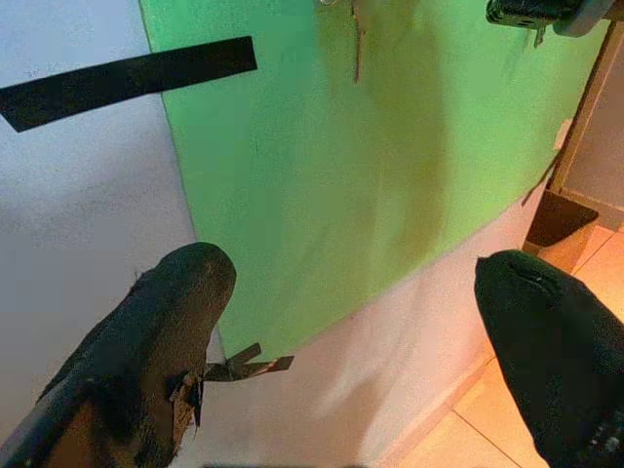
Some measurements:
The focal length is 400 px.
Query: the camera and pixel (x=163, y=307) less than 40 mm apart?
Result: no
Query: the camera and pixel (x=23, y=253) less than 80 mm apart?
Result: no
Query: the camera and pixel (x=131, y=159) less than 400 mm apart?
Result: yes
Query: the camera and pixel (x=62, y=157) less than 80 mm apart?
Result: no
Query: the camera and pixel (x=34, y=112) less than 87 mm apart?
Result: no
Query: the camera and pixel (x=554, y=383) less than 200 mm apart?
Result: yes
